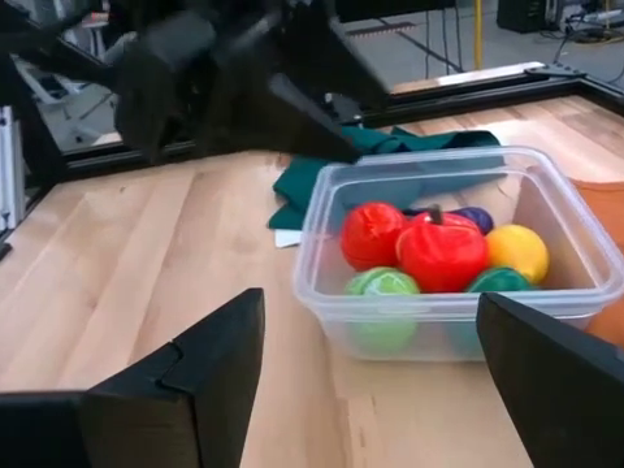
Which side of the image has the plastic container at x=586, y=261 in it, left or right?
right

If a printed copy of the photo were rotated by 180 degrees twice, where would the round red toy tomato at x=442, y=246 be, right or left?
right

